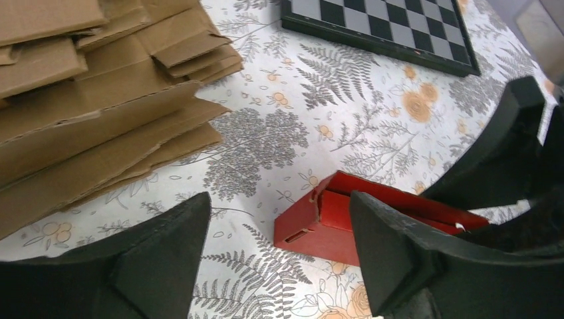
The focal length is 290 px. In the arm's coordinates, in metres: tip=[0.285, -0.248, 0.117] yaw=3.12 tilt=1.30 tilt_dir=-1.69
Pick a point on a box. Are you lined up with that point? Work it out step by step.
Box: at (312, 226)
Where the gripper would land if lowered straight down: (236, 231)
Gap right in the image ≈ 0.035 m
Gap up in the image ≈ -0.005 m
Image right, in the arm's axes = (cos(yaw), sin(yaw)) = (cos(3.12), sin(3.12)) = (-1.000, 0.022)
Image up, in the arm's axes = (-sin(yaw), cos(yaw)) = (-0.022, -1.000)
Move = gap right × image right + gap up × image up = 0.035 × (-1.000, 0.022) + (-0.005) × (-0.022, -1.000) = (-0.035, 0.006) m
Goal = tip + move = (0.285, -0.248) + (-0.035, 0.006) = (0.250, -0.242) m
Distance to move = √((-0.035)² + 0.006²) = 0.036 m
Lined up (within 0.02 m)? 0.036 ≥ 0.02, so no
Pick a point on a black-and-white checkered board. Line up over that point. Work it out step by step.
Black-and-white checkered board: at (416, 24)
Where the gripper would land if lowered straight down: (236, 231)
Gap right in the image ≈ 0.231 m
Gap up in the image ≈ 0.302 m
Image right, in the arm's axes = (cos(yaw), sin(yaw)) = (cos(3.12), sin(3.12)) = (-1.000, 0.022)
Image up, in the arm's axes = (-sin(yaw), cos(yaw)) = (-0.022, -1.000)
Move = gap right × image right + gap up × image up = 0.231 × (-1.000, 0.022) + 0.302 × (-0.022, -1.000) = (-0.238, -0.297) m
Goal = tip + move = (0.285, -0.248) + (-0.238, -0.297) = (0.047, -0.545) m
Distance to move = √((-0.238)² + (-0.297)²) = 0.381 m
Already lined up (within 0.02 m)? 0.381 ≥ 0.02, so no
